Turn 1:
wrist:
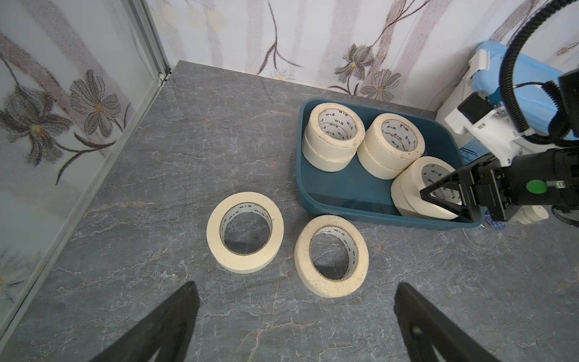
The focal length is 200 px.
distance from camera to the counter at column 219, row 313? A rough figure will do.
11in
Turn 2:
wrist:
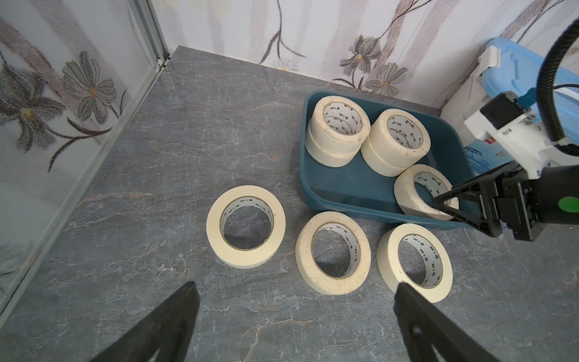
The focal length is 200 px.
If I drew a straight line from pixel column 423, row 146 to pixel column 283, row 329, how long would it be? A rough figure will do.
15in
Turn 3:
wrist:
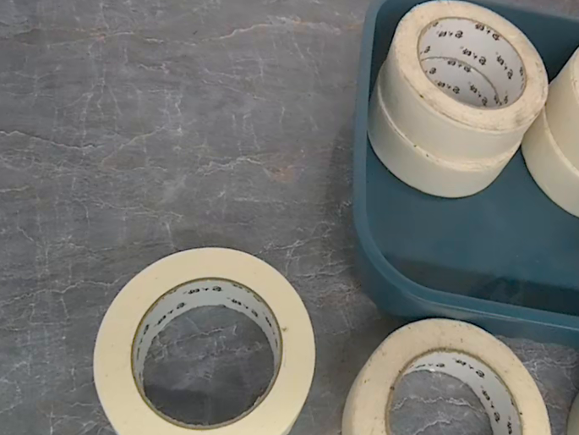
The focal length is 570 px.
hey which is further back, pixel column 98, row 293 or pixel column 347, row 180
Pixel column 347, row 180
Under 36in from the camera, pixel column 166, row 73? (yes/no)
Yes
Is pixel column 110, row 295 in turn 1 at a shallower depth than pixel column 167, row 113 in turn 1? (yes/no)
Yes
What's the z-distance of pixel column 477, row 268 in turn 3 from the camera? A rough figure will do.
15in
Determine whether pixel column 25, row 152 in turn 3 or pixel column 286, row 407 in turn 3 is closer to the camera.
Pixel column 286, row 407 in turn 3
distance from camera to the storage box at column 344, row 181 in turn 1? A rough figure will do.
17in
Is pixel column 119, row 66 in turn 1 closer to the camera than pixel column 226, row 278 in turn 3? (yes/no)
No
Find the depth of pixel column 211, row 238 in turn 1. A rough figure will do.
12in
